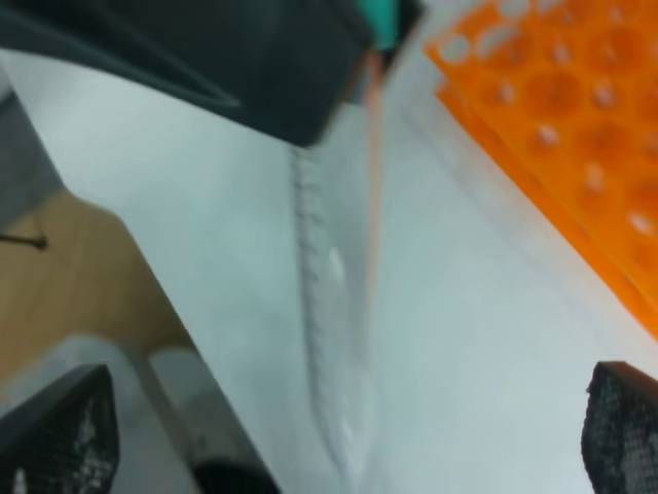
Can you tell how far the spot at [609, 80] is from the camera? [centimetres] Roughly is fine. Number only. 32
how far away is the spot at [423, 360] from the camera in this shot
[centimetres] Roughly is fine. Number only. 35
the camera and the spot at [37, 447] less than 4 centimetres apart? No
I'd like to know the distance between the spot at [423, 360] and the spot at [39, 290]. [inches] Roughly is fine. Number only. 51
